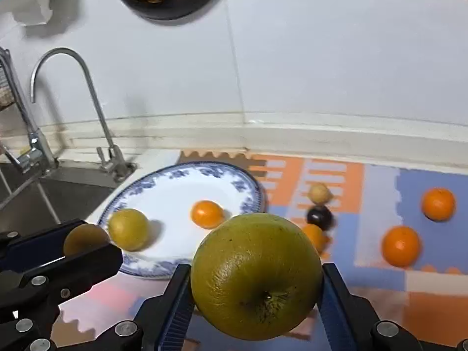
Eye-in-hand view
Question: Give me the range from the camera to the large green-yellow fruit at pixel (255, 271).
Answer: Somewhere near 9.3 centimeters.

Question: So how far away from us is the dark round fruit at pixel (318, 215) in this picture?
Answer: I'd say 31.6 centimeters.

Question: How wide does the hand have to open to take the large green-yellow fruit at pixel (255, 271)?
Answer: Looks like 4.5 centimeters.

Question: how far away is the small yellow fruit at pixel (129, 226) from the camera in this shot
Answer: About 31.3 centimeters from the camera.

